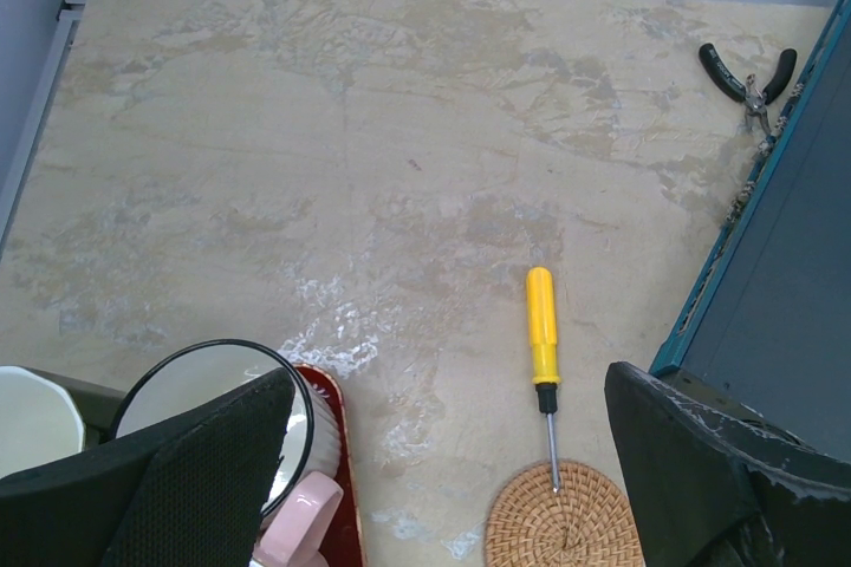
Scanning the photo from its right edge to its left, does the centre come before or after the tan woven coaster at x=566, y=528?
after
Of right or left, which half of the picture lacks the part of the tan woven coaster at x=566, y=528?
left
